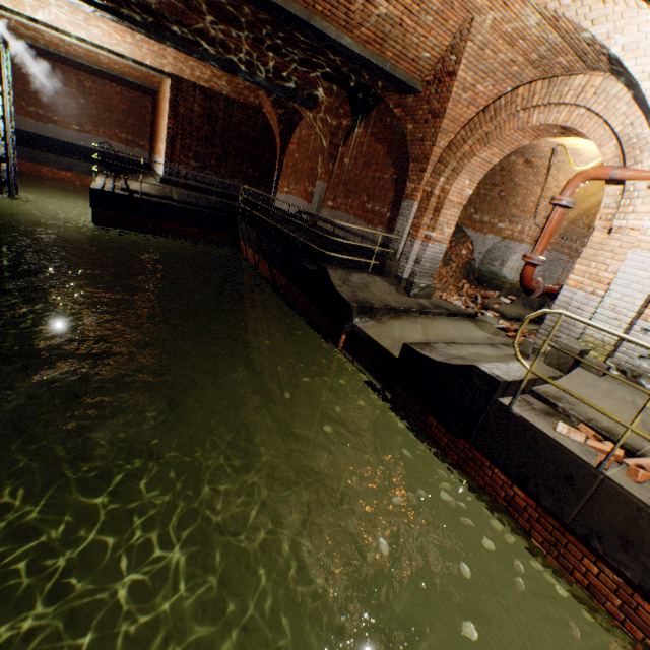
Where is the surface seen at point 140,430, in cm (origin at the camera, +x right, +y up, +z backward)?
(-509, -290, -898)

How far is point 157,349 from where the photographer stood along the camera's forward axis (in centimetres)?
1228

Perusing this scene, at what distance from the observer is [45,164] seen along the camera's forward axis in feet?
56.9

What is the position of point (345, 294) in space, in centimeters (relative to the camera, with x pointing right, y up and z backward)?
(46, 68, -717)

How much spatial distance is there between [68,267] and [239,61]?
13940mm

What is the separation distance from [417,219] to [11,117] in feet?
47.1

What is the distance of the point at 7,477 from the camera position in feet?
22.1

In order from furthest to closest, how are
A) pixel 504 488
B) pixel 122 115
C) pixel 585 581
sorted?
pixel 122 115 > pixel 504 488 > pixel 585 581

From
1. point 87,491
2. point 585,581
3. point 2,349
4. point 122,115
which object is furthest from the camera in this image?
point 122,115

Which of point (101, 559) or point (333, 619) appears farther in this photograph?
point (101, 559)

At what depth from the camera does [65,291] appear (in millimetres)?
13914

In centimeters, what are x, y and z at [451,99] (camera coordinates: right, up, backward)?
(253, 453, -652)

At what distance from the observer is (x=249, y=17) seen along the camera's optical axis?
6.91m

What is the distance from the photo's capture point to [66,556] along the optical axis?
19.5 ft

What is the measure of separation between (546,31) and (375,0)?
2.56 meters

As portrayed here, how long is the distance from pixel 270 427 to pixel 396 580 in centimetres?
486

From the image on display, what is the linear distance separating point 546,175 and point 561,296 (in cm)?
638

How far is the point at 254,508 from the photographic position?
24.1 ft

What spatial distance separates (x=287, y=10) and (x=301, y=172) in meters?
8.83

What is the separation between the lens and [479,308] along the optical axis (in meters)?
10.4

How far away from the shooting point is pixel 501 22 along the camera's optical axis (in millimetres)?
4824

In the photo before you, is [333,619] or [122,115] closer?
[333,619]
